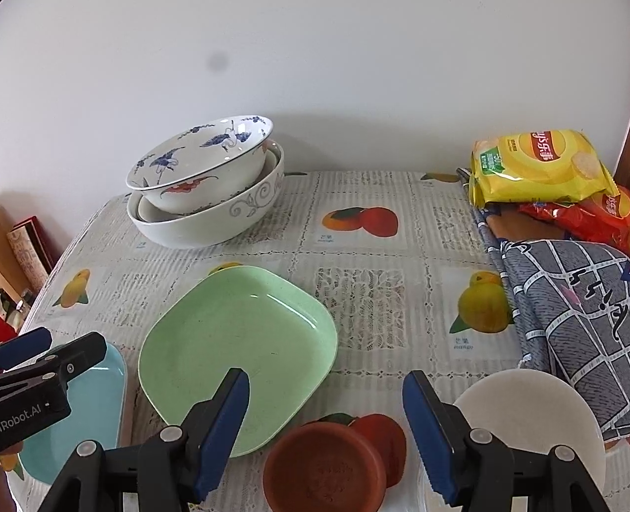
camera depth of pixel column 302, row 379 (metres)	0.213
pixel column 521, row 157 distance from lens (metres)	0.278
pixel column 87, row 252 depth from viewpoint (metres)	0.377
line length pixel column 520, row 114 to pixel column 291, row 221 (metres)	0.364
pixel column 520, row 114 distance from lens (metres)	0.335
pixel column 291, row 221 observed depth (metres)	0.350
